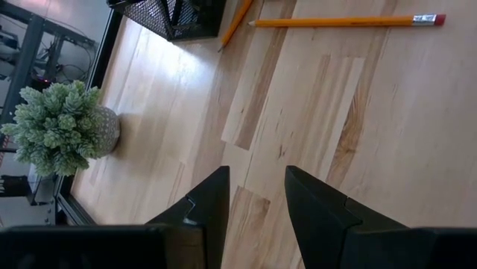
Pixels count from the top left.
**Question:** A puck slides from the plant horizontally toward the left border of the image. Will it go over the image's central vertical line?
(A) no
(B) yes
**Answer:** (A)

**Question:** Coming at the plant from the side opposite the gripper: is that from the left or right in the image?
(A) right
(B) left
**Answer:** (B)

